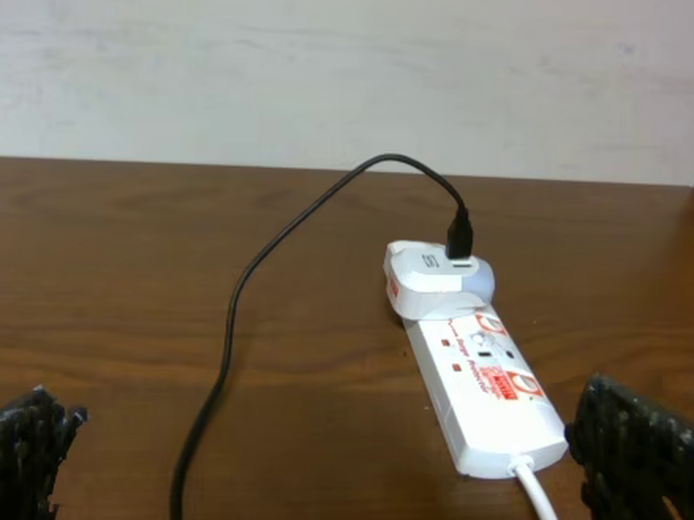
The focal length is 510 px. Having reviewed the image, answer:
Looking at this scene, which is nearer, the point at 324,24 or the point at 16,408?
the point at 16,408

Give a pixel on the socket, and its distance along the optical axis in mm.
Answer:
(484, 380), 319 mm

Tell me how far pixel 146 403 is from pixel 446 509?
18.0cm

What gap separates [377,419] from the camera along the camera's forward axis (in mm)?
316

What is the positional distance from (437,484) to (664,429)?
9.01 inches

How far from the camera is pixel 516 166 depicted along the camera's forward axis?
0.664 metres

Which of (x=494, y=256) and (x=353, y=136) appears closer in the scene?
(x=494, y=256)

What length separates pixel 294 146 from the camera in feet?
2.001

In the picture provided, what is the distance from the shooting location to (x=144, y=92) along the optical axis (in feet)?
1.808

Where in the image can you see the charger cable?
(230,329)

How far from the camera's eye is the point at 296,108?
0.586 metres

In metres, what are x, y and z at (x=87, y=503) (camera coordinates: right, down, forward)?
(-0.129, 0.122, 0.247)

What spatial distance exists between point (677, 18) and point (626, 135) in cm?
13.5

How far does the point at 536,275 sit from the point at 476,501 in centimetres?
25.2

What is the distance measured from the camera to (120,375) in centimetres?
31.8

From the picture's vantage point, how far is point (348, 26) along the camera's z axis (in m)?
0.545

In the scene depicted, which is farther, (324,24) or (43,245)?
(324,24)

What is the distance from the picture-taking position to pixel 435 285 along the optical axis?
35.2 cm

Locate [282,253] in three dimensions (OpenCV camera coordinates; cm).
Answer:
(-5.9, -0.6, 46.0)
